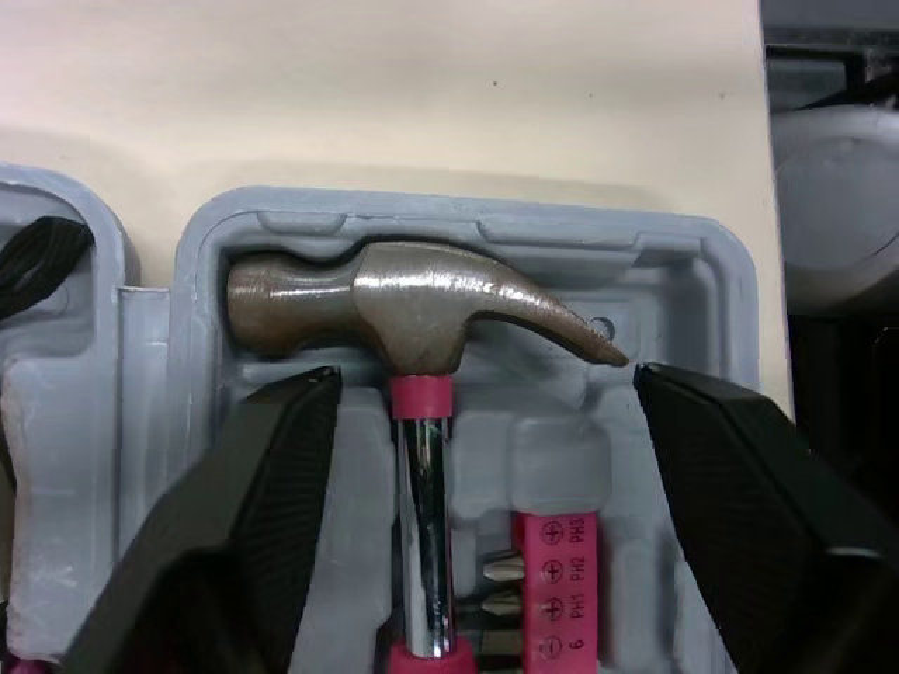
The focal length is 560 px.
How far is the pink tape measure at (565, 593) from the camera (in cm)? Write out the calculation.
True span ~ 1.6 cm
Edges: (522, 594), (597, 593)
Apparent span = sqrt((597 - 522)**2 + (594 - 593)**2) = 75 px
Depth = focal length * true span / apparent span = 560 * 1.6 / 75 = 11.9 cm
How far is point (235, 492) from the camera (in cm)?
6.4
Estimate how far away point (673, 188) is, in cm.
13.8
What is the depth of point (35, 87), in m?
0.119
